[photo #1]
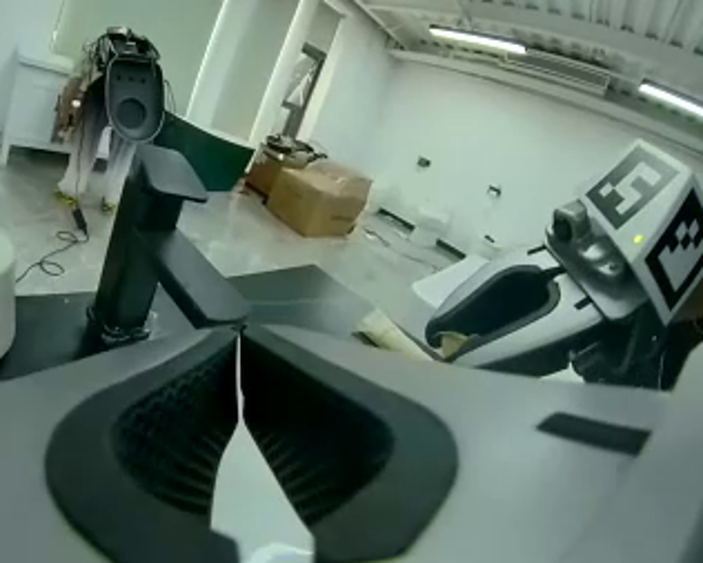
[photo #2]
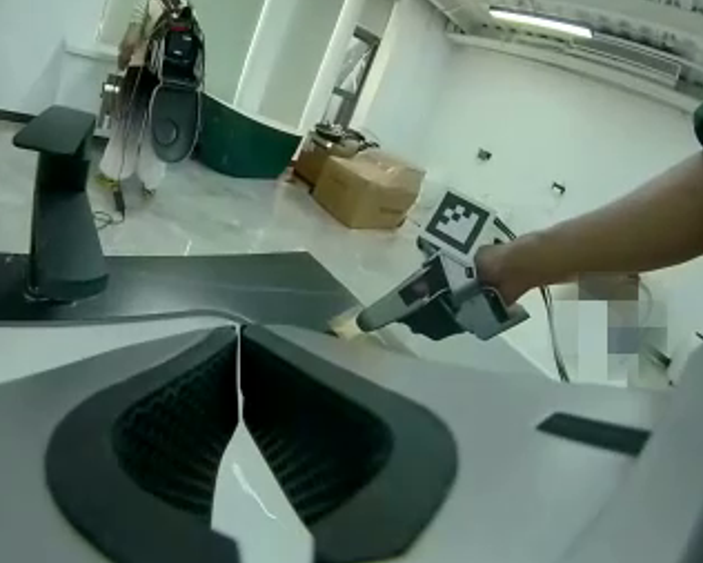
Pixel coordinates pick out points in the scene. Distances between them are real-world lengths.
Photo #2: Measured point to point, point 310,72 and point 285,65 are 0.37 metres apart.
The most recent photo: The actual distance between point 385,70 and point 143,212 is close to 3.76 metres.
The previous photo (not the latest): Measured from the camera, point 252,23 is 2.80 metres away.
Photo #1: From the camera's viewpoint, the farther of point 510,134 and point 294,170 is point 510,134.
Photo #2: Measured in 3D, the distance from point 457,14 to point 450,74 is 0.97 metres.
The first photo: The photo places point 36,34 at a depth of 1.26 metres.
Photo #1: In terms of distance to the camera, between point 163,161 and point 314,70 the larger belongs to point 314,70.
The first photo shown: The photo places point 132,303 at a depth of 0.27 metres.
